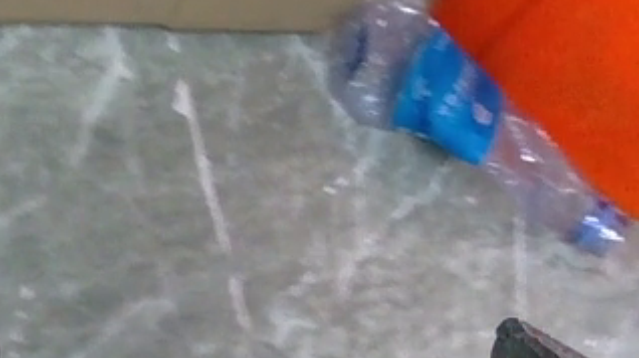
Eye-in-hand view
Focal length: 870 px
Query: Determine the physical width of the blue label seen at <451, 95>. I need it in mm. Reply in plain English.
Result: The real-world width of the blue label seen at <451, 95> is close to 60mm.
